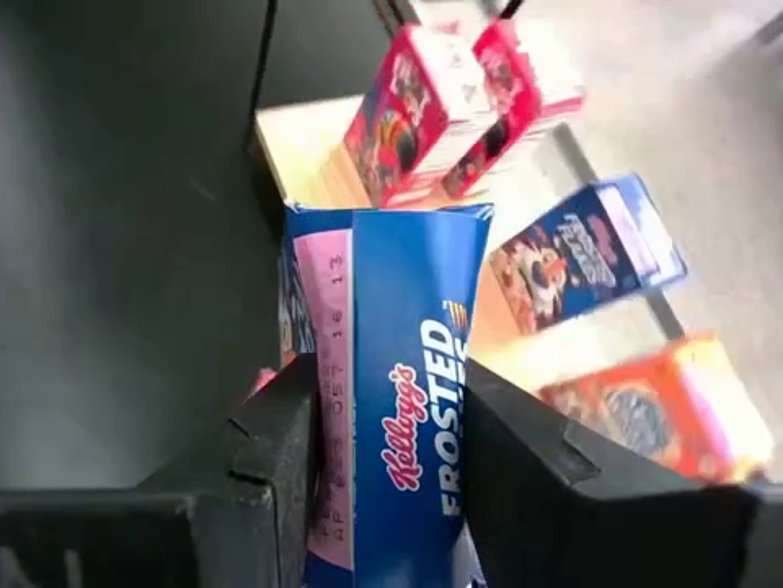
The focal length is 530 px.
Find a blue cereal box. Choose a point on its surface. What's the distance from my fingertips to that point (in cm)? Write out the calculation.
Where the fingertips would meet: pixel (394, 382), depth ~ 10.9 cm
Blue cereal box: pixel (594, 253), depth ~ 33.6 cm
Ahead = object depth - fingertip depth = 33.6 - 10.9 = 22.7 cm
Right of the fingertips ~ 14.9 cm
Down from the fingertips ~ -4.2 cm
Distance = sqrt(ahead**2 + right**2 + down**2) = sqrt(22.7**2 + 14.9**2 + (-4.2)**2) = 27.5 cm
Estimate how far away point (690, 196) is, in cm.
187.2
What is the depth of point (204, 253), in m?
0.414
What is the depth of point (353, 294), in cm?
8.8
